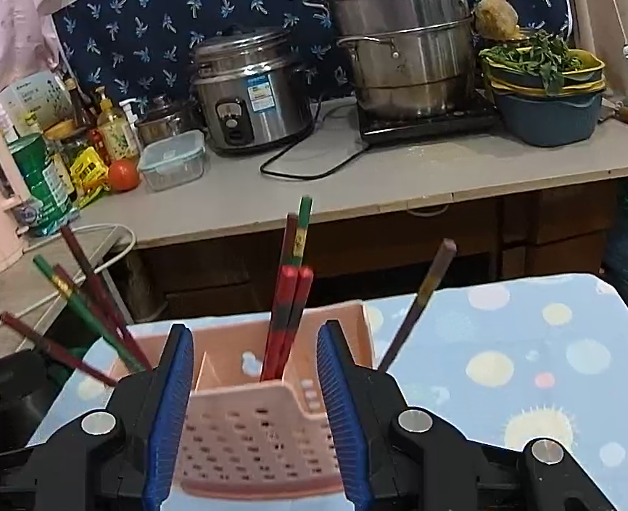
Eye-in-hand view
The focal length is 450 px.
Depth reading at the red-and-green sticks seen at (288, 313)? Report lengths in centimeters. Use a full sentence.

The estimated depth of the red-and-green sticks seen at (288, 313) from the camera is 23.5 cm.

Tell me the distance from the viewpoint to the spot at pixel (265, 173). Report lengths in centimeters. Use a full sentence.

Looking through the camera, the spot at pixel (265, 173) is about 86.6 cm away.

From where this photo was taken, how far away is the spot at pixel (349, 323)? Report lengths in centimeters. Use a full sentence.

The image puts the spot at pixel (349, 323) at a depth of 31.6 cm.

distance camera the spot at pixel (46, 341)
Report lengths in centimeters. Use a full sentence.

The camera's distance to the spot at pixel (46, 341) comes out to 24.5 cm.

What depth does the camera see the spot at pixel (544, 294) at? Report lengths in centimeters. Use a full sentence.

The range from the camera to the spot at pixel (544, 294) is 46.9 cm.

